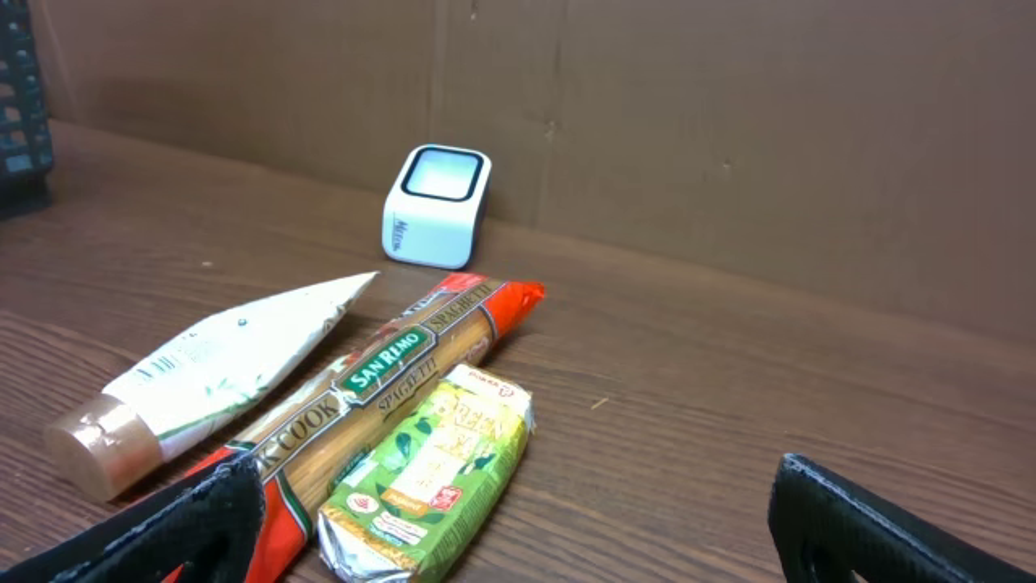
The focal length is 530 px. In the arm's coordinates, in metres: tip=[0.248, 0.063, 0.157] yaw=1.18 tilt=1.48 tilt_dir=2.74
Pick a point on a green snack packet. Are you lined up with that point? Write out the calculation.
Green snack packet: at (408, 507)
Going straight down, the gripper lands: below the image
Gap right in the image ≈ -0.034 m
Gap up in the image ≈ 0.098 m
Image right, in the arm's axes = (cos(yaw), sin(yaw)) = (cos(1.18), sin(1.18)) = (0.381, 0.925)
Image up, in the arm's axes = (-sin(yaw), cos(yaw)) = (-0.925, 0.381)
Move = gap right · image right + gap up · image up = -0.034 · (0.381, 0.925) + 0.098 · (-0.925, 0.381) = (-0.104, 0.006) m
New position = tip + move = (0.248, 0.063) + (-0.104, 0.006) = (0.144, 0.069) m
Length of the move = √((-0.104)² + 0.006²) = 0.104 m
Lined up (within 0.02 m)? 0.104 ≥ 0.02, so no
